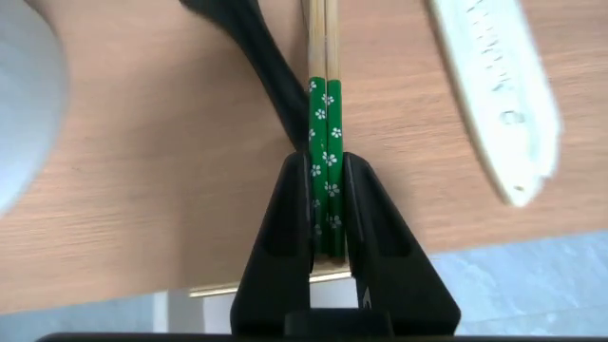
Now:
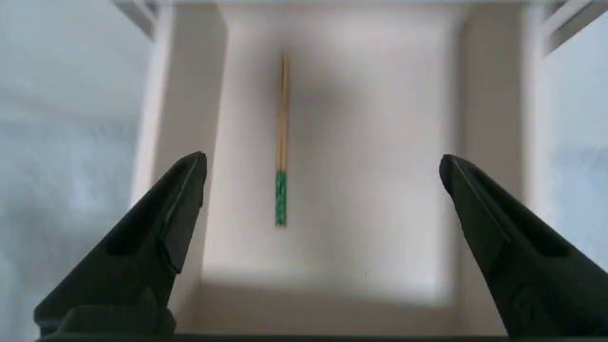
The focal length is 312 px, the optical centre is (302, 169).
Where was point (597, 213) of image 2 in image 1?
[522, 279]
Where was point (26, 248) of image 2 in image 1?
out of view
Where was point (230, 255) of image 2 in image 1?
out of view
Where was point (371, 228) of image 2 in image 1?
out of view
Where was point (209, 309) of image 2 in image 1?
out of view
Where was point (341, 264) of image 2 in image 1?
out of view
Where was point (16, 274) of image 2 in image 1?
out of view
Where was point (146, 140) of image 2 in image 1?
out of view
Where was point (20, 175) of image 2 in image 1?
out of view
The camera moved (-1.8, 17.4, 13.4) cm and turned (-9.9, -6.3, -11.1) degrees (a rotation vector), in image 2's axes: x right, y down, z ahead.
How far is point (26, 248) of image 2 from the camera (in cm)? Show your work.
Same point in image 1: out of view, so can't triangulate
Depth ≈ 84.3 cm
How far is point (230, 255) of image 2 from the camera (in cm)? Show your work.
Same point in image 1: out of view, so can't triangulate
Depth ≈ 40.8 cm
